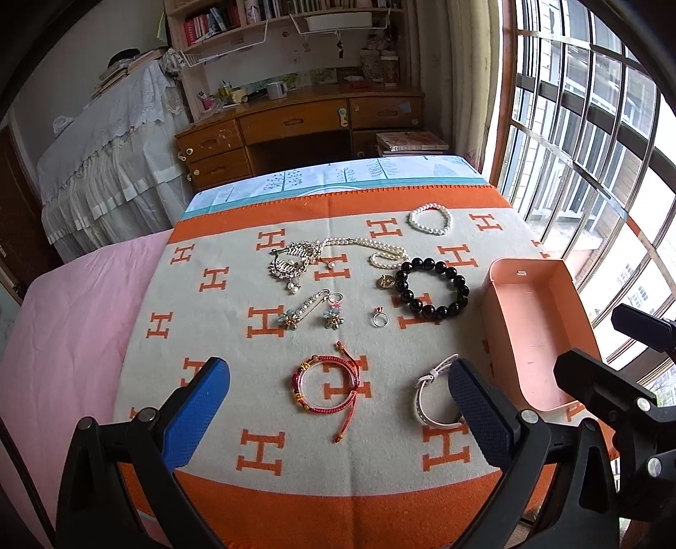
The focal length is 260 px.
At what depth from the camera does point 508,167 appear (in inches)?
31.44

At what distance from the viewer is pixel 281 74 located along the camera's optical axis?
115.3 cm

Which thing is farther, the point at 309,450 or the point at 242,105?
the point at 242,105

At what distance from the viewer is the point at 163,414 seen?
0.208 feet

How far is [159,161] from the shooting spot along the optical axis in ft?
3.221

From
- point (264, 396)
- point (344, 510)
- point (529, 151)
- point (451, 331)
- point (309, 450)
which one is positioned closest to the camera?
point (344, 510)

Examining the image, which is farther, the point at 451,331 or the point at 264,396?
the point at 451,331

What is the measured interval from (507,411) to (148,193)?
1539mm

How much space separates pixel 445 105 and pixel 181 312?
1.117 metres

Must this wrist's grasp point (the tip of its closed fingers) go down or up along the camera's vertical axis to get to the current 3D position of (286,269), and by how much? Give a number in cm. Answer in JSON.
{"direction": "up", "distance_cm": 5.8}

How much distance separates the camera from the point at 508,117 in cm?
66.1

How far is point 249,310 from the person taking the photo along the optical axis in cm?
31.3

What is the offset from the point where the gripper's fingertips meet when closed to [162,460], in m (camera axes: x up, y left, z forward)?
(-0.011, 0.045, -0.086)

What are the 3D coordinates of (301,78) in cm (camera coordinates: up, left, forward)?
(125.8, 21.2, 119.2)

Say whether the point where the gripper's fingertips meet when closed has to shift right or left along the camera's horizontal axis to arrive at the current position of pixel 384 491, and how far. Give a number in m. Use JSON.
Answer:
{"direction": "right", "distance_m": 0.042}

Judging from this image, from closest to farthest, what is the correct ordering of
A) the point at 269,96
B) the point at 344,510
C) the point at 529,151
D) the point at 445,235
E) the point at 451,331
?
1. the point at 344,510
2. the point at 451,331
3. the point at 445,235
4. the point at 529,151
5. the point at 269,96

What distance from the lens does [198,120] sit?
1036mm

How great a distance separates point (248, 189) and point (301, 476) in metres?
0.535

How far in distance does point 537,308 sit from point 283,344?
1.034 ft

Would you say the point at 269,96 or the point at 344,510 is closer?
the point at 344,510

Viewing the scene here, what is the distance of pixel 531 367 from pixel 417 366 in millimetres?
134

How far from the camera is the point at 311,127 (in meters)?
1.004

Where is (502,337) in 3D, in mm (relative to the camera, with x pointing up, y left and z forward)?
(-49, -161, 211)

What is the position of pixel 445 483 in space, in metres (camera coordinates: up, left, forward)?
(-0.175, -0.097, 0.167)

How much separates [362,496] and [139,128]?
1563 millimetres

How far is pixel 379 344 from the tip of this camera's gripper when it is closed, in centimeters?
14.6

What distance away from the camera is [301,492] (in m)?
0.178
